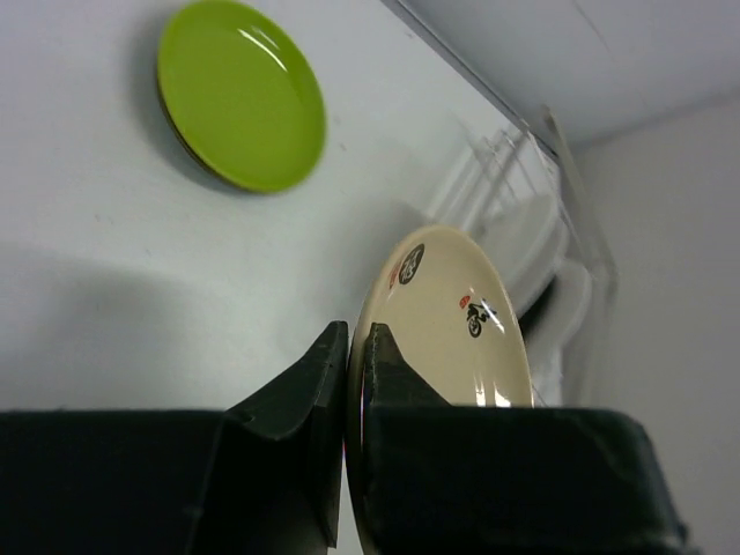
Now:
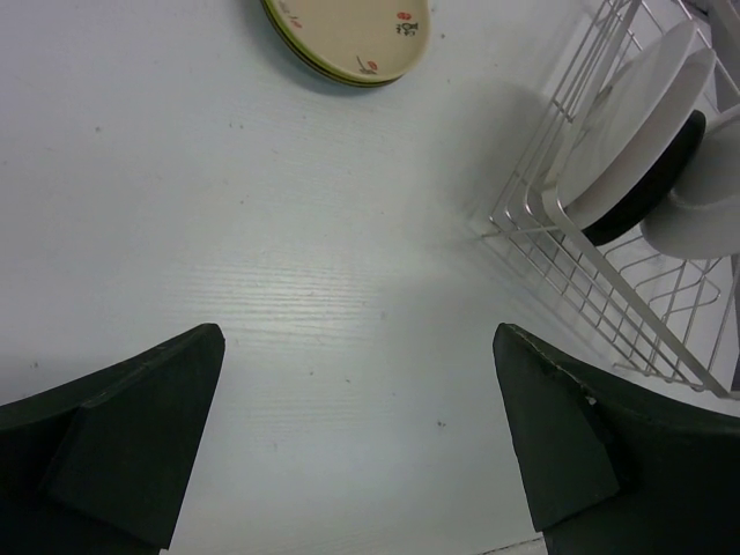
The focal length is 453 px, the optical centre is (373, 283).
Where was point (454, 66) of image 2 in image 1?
[350, 178]
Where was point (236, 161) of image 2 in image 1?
[97, 258]
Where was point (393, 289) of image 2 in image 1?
hidden
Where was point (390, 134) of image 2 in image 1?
[277, 241]
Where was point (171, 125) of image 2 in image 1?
[17, 209]
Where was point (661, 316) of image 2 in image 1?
hidden
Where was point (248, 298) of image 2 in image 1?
hidden
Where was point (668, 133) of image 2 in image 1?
[526, 294]
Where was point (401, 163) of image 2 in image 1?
[285, 272]
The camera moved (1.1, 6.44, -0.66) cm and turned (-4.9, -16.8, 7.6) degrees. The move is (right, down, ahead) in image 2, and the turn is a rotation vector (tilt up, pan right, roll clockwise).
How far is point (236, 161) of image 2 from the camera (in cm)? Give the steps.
Same point in image 1: (97, 258)
Lens distortion: small
With the camera's turn undone = (97, 258) rotated by (4.9, 16.8, -7.6) degrees = (251, 249)
Shift in y = 249 - 161 = 88 px
Pixels from centre = 249 - 283 = -34 px
Depth = (focal length · move down - pixels from centre · move ahead) / shift = (453 · 6.44 - (-34) · (-0.66)) / 88 = (2917.32 - 22.44) / 88 = 2894.88 / 88 = 32.9 cm
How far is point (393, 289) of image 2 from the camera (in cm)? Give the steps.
Same point in image 1: hidden, so can't triangulate
Depth by eye ≈ 37.5 cm
